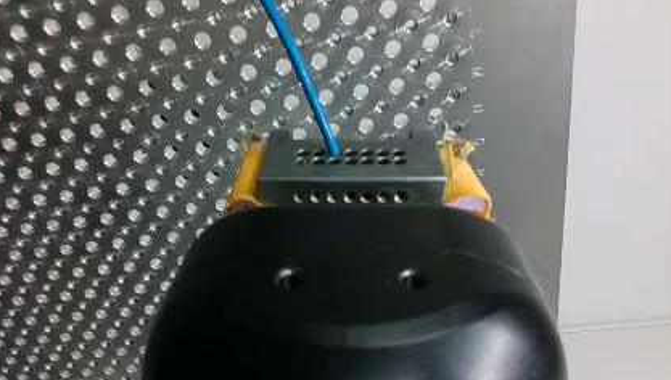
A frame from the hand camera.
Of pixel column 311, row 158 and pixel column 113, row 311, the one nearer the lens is pixel column 311, row 158.
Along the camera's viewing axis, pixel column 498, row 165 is 11.3 inches out.
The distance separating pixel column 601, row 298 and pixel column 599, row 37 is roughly 26.0 inches.
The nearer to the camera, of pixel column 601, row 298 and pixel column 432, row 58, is pixel column 432, row 58.
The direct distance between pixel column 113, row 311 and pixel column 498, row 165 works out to 11.7 inches.
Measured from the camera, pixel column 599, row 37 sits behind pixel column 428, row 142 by 27.6 inches.
